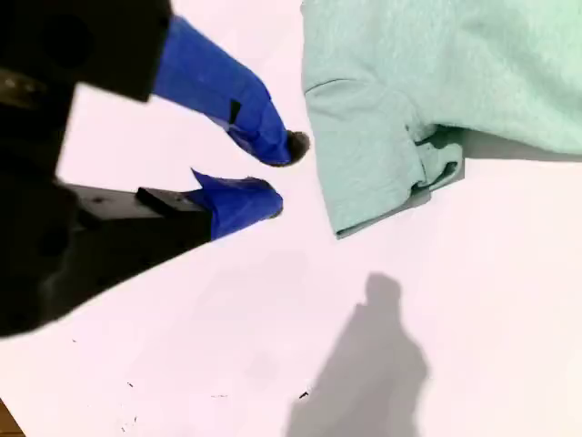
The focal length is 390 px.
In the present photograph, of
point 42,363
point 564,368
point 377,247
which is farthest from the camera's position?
point 42,363

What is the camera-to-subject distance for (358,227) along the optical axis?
16.6 centimetres

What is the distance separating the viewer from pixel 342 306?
0.537 ft

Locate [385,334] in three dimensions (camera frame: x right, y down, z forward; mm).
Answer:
(28, 52, 150)

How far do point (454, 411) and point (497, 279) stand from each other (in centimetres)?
4.9

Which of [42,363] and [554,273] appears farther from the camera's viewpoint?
[42,363]

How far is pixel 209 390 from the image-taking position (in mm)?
201

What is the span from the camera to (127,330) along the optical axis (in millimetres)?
257

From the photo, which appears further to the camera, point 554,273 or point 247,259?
point 247,259

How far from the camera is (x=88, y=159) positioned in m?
0.361

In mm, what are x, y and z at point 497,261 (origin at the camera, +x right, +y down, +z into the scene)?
(62, 19, 131)

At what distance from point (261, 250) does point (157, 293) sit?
92 mm

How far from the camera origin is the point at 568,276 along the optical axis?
118 mm

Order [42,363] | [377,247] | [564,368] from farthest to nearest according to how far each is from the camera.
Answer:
1. [42,363]
2. [377,247]
3. [564,368]

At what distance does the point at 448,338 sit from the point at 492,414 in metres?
0.026

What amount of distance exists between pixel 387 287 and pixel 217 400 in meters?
0.111

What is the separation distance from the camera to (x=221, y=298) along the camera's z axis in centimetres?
21.1

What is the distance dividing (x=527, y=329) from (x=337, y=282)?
7.1cm

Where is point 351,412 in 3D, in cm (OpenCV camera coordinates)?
(1.5, 8.5, 15.1)

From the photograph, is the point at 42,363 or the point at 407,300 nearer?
the point at 407,300

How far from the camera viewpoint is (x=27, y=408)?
0.308m

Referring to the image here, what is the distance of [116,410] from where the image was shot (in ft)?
0.801

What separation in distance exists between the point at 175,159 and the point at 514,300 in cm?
22.6
